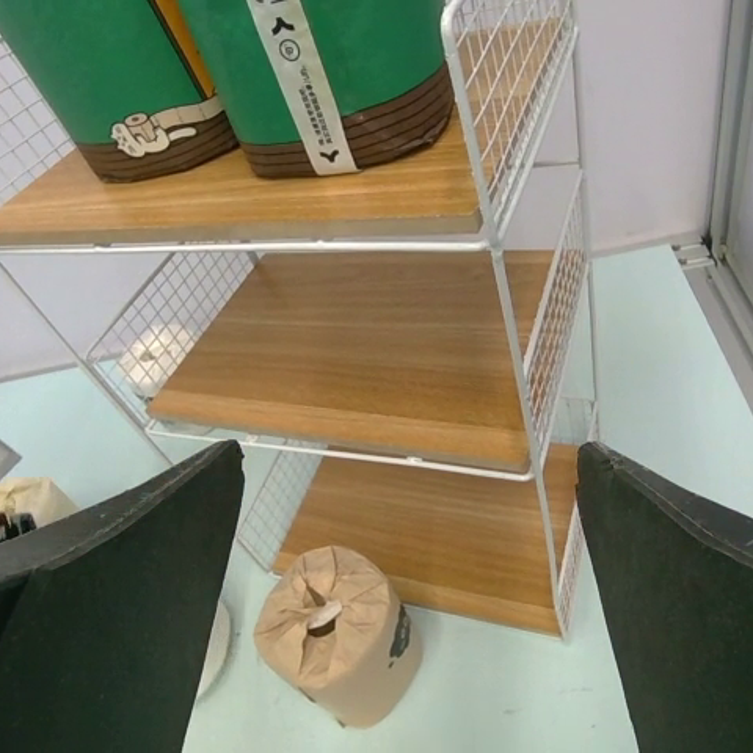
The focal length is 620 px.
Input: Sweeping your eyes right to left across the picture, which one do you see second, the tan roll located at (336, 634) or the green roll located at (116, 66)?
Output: the green roll
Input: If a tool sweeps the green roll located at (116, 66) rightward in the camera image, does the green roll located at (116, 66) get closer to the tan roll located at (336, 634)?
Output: yes
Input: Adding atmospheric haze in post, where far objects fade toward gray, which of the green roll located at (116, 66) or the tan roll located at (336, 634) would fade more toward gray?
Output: the tan roll
